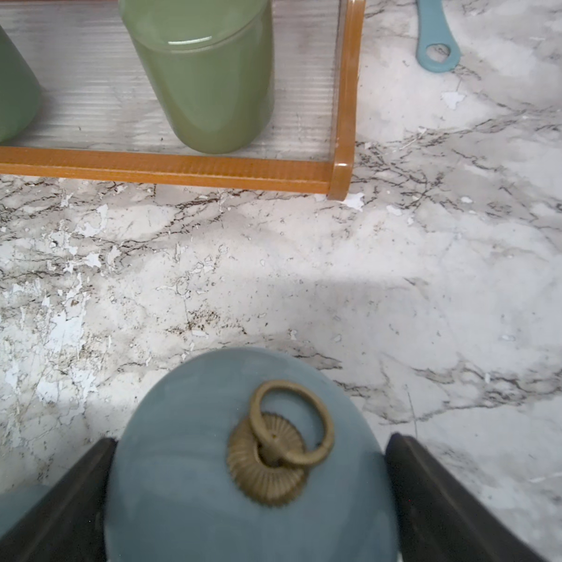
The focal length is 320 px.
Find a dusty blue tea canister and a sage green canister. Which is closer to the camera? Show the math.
Dusty blue tea canister: pixel (249, 475), depth ~ 7.0 cm
Sage green canister: pixel (203, 43), depth ~ 14.1 cm
Compare the depths: 7.0 < 14.1
Closer: dusty blue tea canister
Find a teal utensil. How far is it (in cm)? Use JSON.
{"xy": [433, 24], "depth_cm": 24.8}
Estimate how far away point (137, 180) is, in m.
0.212
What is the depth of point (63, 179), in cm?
24.3
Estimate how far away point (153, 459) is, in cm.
7.6
